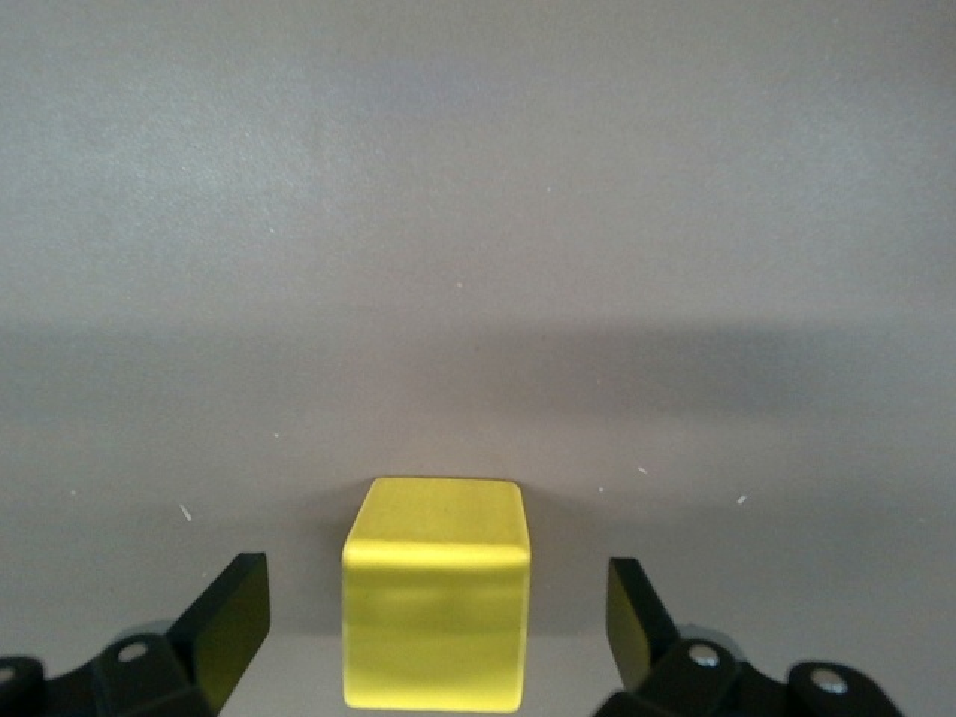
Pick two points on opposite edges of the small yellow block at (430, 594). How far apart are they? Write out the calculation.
Real size ≈ 4.9 cm
Edge pixels: (342, 594), (529, 594)
Size in pixels = 529 - 342 = 187 px
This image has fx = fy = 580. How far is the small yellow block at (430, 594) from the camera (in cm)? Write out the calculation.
Distance from the camera = focal length × real size / size in pixels = 580 × 4.9 / 187 = 15.2 cm
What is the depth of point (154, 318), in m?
0.19
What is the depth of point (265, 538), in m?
0.20
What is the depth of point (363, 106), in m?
0.17
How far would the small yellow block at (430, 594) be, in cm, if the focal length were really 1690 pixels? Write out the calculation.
Distance from the camera = focal length × real size / size in pixels = 1690 × 4.9 / 187 = 44.3 cm
